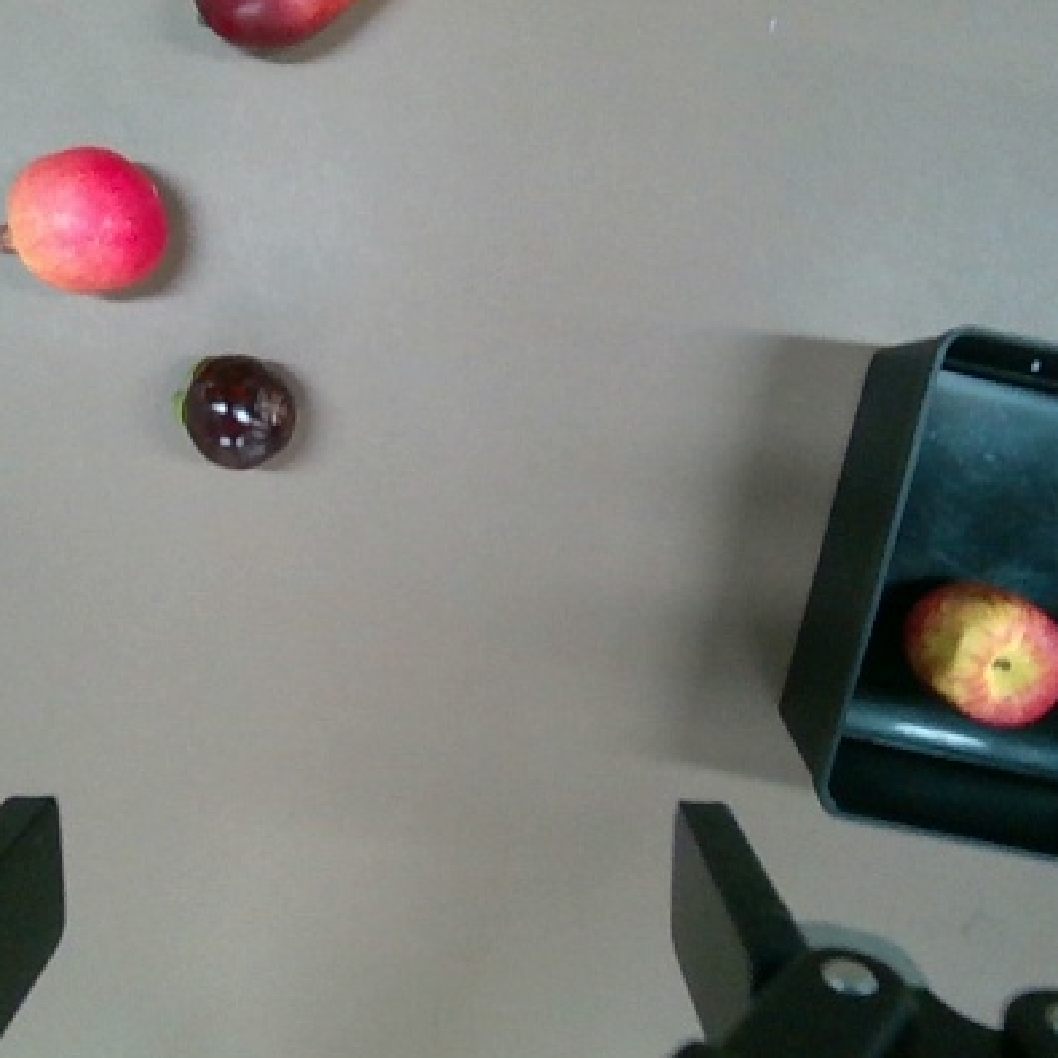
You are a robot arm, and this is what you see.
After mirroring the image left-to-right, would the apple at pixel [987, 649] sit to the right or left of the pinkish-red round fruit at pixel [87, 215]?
Left.

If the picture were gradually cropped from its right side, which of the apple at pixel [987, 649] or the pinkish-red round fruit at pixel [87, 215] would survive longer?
The pinkish-red round fruit.

